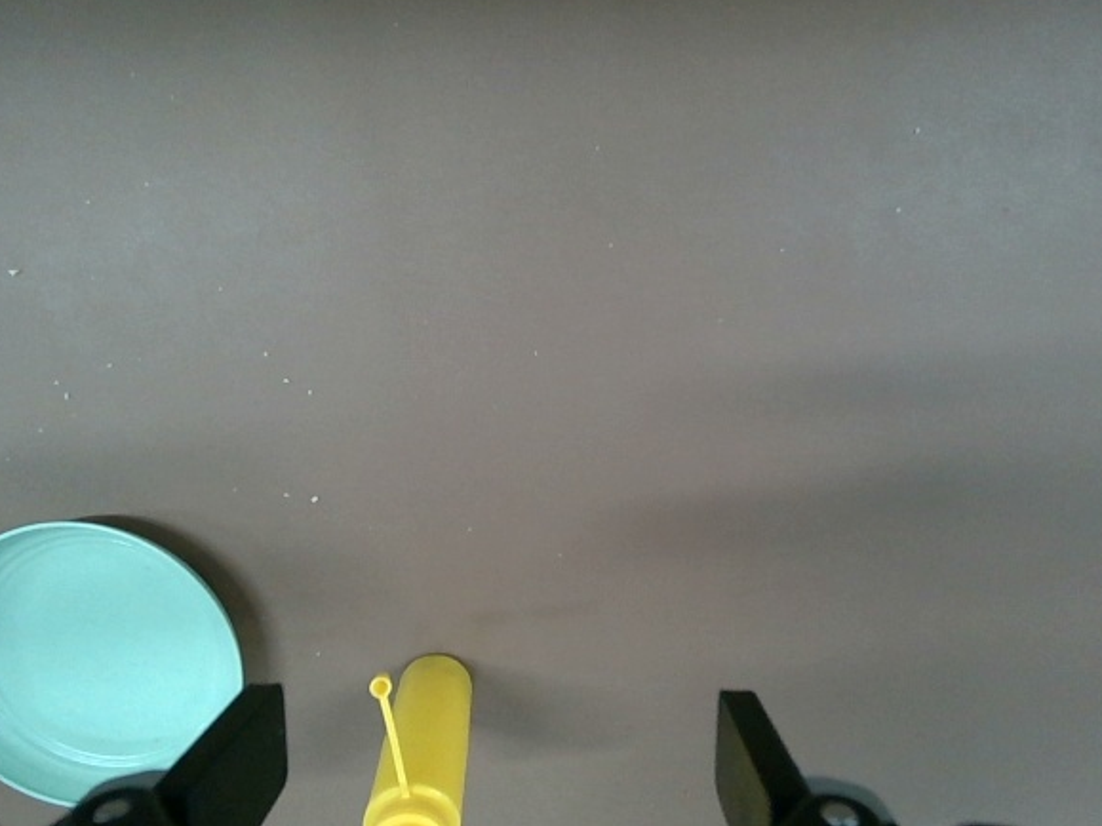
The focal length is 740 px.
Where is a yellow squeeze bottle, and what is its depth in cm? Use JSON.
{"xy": [413, 811], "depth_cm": 35.0}
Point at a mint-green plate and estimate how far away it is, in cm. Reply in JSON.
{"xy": [92, 661], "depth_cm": 48.4}
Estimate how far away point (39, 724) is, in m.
0.49
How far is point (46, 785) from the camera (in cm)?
48.4
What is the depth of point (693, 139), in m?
0.43
